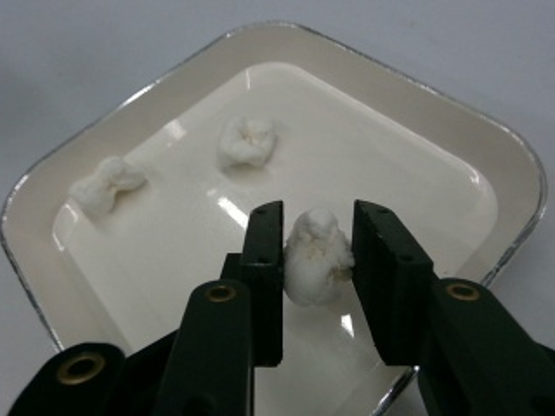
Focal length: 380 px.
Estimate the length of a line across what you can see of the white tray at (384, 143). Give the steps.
Physical size ≈ 18.0 cm
Edge pixels: (2, 225), (505, 127)
Apparent size = √((505 - 2)² + (225 - 127)²) = 512 px
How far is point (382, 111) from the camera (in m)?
0.157
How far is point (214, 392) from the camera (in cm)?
4.7
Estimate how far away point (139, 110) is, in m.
0.165
